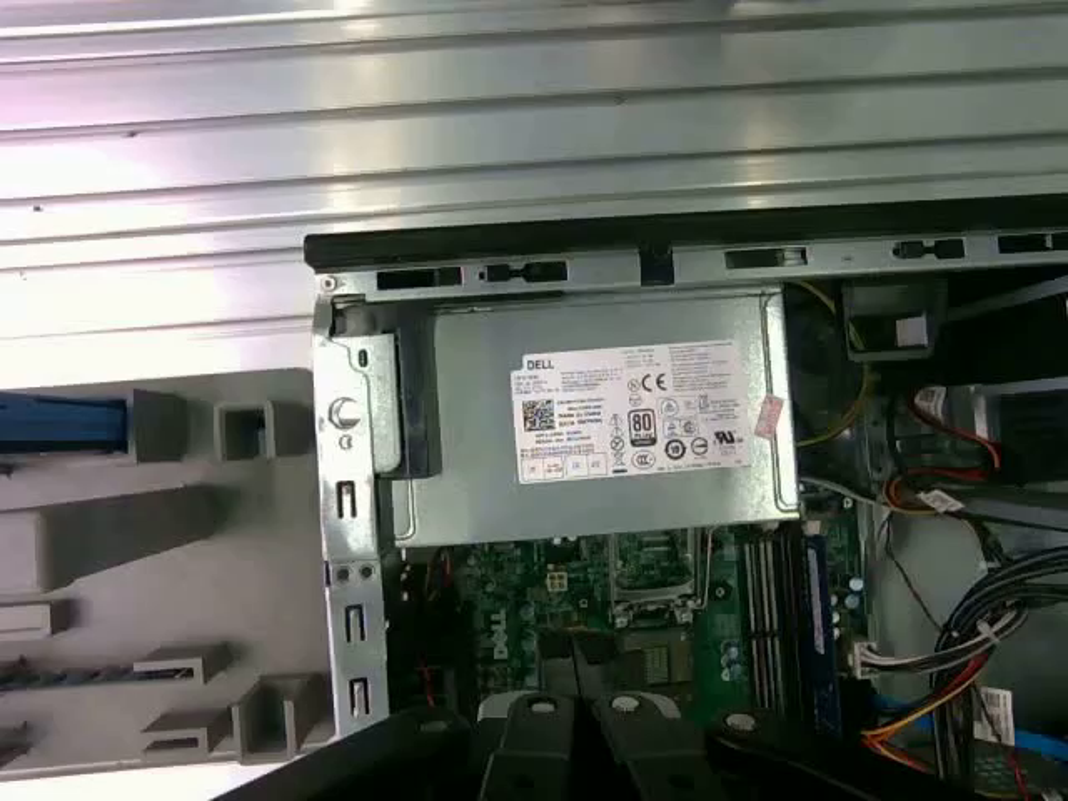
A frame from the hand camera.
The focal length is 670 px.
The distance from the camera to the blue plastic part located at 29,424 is 26.7 cm.
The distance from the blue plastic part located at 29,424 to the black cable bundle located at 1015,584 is 43.7 cm.
